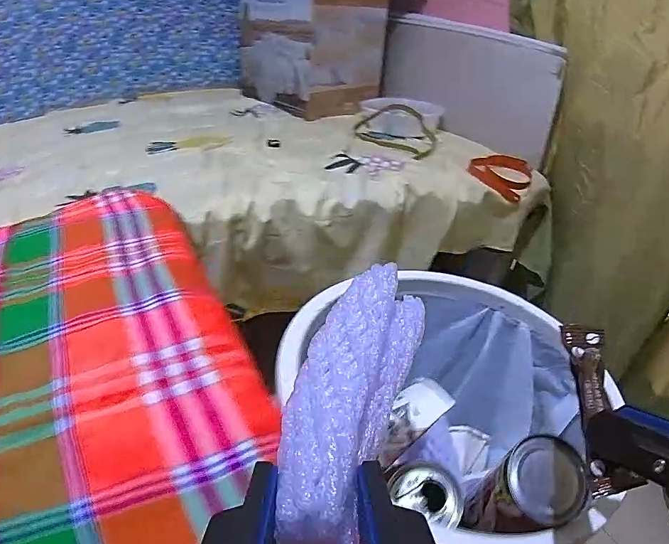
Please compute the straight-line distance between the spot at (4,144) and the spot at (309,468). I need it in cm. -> 126.4
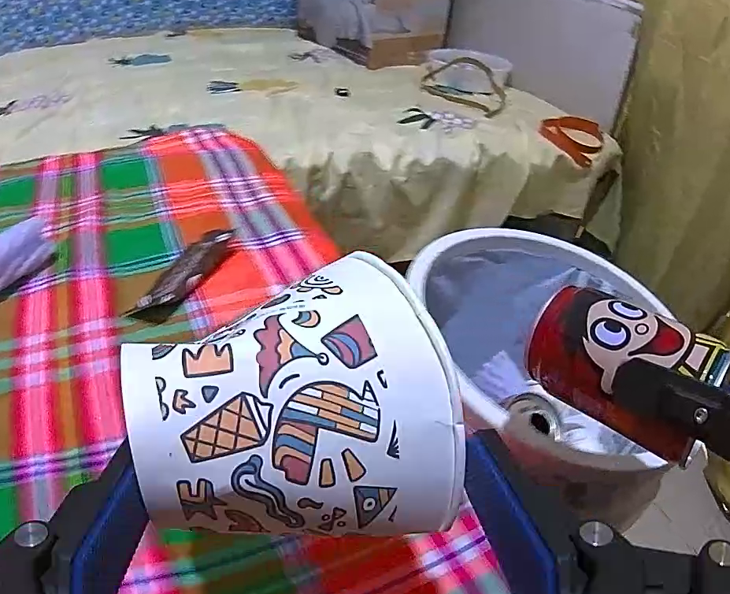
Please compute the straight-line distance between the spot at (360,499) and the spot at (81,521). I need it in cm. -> 6.2
